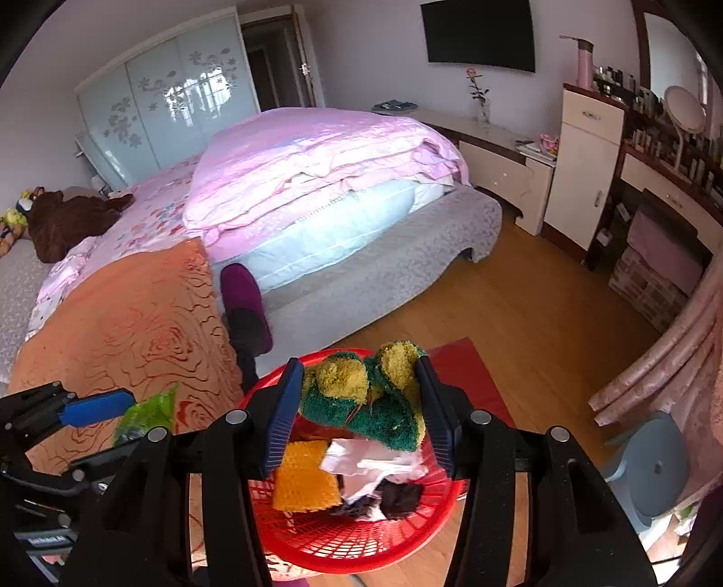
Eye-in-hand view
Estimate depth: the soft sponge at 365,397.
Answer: Around 0.105 m.
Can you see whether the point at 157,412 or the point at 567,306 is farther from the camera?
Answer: The point at 567,306.
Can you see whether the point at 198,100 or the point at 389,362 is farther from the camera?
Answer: The point at 198,100.
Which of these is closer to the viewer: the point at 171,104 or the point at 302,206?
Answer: The point at 302,206.
